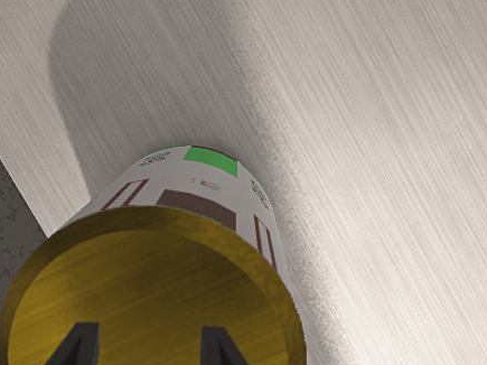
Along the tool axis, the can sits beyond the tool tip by 0.7 in.
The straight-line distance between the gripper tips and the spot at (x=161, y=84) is 5.8 in.
